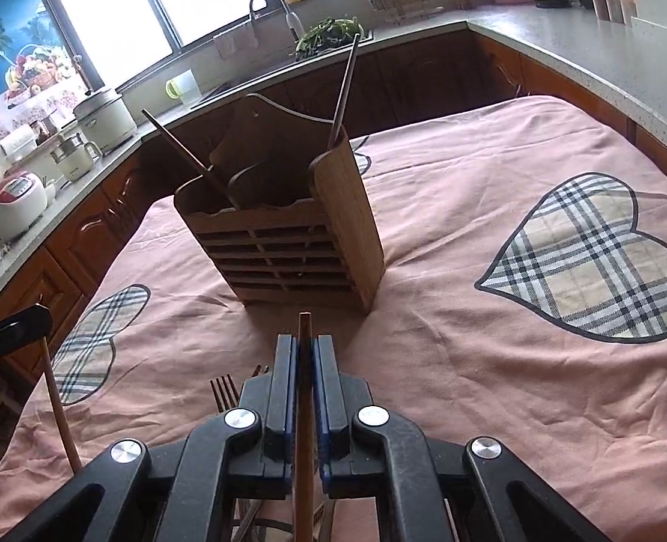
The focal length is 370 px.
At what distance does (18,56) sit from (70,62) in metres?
0.442

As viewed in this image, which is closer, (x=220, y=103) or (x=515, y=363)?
(x=515, y=363)

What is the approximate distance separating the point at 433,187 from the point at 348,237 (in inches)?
7.32

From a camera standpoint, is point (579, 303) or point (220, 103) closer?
point (579, 303)

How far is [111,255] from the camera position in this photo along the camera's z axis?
1.216 m

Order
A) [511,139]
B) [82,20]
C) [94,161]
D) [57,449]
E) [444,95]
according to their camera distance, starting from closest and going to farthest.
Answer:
[57,449], [511,139], [444,95], [94,161], [82,20]

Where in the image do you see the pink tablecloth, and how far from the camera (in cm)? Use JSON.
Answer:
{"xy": [503, 408], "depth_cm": 20.8}

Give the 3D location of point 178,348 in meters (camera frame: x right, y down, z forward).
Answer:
(-0.156, 0.082, 0.350)

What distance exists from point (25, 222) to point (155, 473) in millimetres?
1442

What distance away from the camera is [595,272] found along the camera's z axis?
244mm

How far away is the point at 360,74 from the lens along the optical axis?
119.2 cm

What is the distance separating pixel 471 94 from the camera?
46.44 inches

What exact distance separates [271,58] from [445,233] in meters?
1.692

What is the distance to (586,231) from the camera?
0.898 ft

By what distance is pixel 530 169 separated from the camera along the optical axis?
37.3 centimetres

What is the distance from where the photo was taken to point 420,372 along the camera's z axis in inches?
9.96

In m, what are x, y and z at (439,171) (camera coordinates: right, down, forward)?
(0.133, -0.121, 0.435)

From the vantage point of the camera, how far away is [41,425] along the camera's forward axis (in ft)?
1.029

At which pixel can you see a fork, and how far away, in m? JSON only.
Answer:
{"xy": [223, 390], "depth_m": 0.297}
